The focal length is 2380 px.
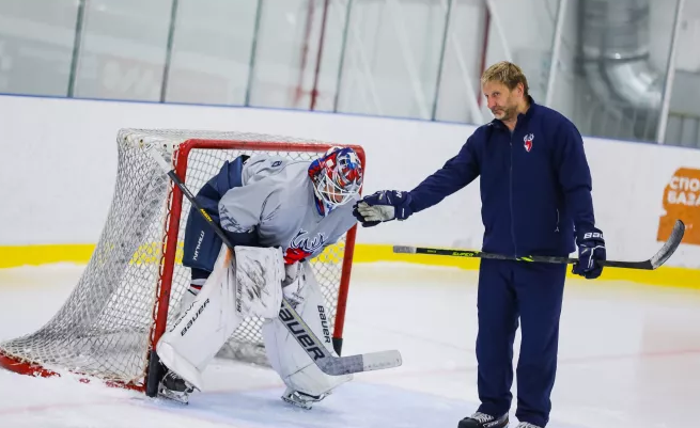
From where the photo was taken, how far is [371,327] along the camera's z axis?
10.4 metres

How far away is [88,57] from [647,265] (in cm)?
1032

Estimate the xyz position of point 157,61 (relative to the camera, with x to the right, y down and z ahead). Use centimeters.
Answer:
(-146, -116, 1815)

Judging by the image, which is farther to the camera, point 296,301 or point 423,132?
point 423,132

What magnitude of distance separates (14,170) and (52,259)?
616mm

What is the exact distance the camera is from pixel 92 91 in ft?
54.8

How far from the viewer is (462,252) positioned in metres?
7.20

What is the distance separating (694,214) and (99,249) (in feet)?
24.7

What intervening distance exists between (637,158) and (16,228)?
210 inches

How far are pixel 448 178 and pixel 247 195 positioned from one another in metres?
0.67

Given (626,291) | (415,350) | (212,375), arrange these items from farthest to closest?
1. (626,291)
2. (415,350)
3. (212,375)

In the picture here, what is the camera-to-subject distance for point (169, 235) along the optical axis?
7236 millimetres

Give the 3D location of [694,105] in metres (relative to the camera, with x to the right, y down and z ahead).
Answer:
(2.56, -0.81, 17.76)

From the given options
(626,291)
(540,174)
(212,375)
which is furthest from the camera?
(626,291)

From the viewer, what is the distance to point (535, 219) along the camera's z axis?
6.81 meters

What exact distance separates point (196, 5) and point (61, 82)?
8.51 feet

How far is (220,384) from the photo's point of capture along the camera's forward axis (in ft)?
25.8

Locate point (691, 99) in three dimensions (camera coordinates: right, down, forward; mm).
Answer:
(2561, -856, 17868)

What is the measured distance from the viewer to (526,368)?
6.85 m

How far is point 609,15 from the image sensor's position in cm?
1993

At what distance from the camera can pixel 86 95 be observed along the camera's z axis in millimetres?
16634

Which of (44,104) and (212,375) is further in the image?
(44,104)

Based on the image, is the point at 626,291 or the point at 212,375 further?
the point at 626,291
